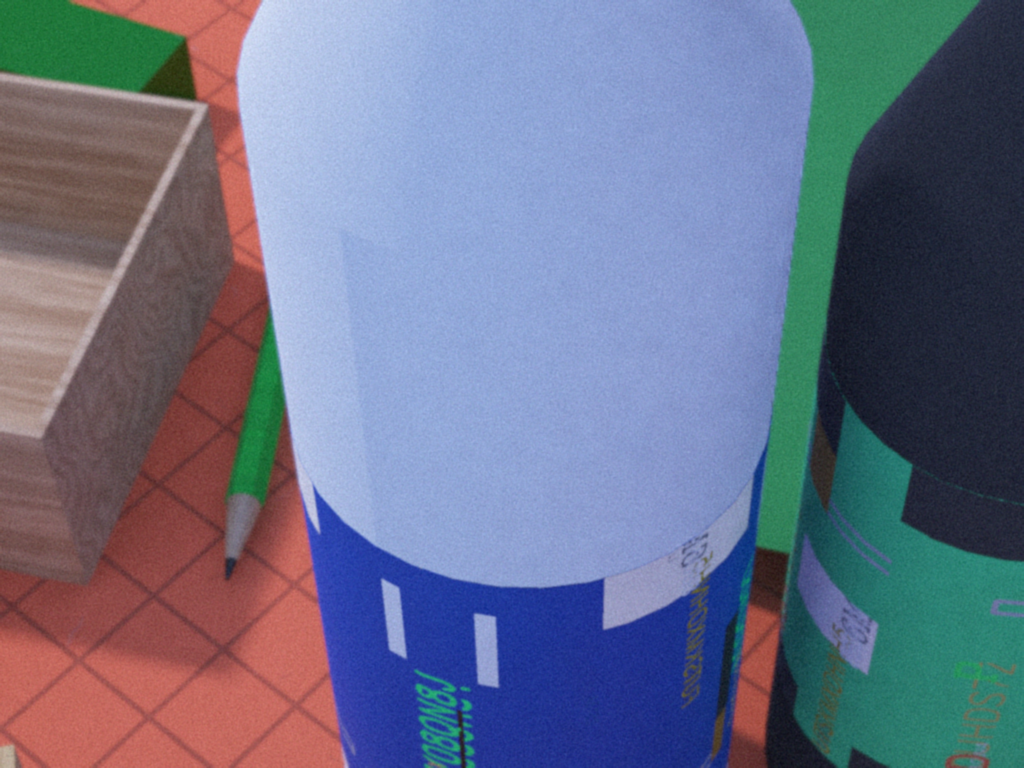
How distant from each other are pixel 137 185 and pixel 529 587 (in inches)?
11.31

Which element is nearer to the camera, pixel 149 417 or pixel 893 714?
pixel 893 714

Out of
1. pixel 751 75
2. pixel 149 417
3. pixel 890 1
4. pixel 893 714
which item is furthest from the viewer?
pixel 890 1

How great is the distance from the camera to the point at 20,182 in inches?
23.60

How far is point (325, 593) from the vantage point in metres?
0.39

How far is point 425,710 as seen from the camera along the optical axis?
37.9 centimetres

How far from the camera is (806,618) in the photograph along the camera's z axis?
1.403 ft

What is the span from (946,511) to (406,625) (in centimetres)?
9.9

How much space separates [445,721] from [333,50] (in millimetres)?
148

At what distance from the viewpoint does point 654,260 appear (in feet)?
0.94

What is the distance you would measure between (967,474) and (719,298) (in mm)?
78

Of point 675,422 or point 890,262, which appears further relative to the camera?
point 890,262

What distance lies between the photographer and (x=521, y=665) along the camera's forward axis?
1.176 feet

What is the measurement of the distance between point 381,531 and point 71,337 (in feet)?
0.88

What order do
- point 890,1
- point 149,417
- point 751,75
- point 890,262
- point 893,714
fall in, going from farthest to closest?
1. point 890,1
2. point 149,417
3. point 893,714
4. point 890,262
5. point 751,75

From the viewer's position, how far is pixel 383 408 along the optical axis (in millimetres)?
314

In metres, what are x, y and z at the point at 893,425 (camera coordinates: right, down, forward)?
(0.068, 0.007, 0.360)

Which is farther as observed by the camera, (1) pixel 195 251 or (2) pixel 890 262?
(1) pixel 195 251

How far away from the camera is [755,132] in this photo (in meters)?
0.29

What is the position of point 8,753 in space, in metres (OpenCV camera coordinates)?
(-0.110, 0.081, 0.442)

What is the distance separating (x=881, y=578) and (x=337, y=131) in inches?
6.34

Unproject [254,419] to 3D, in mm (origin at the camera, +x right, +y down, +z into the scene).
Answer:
(-71, 10, 553)

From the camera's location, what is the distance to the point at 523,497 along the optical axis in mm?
321
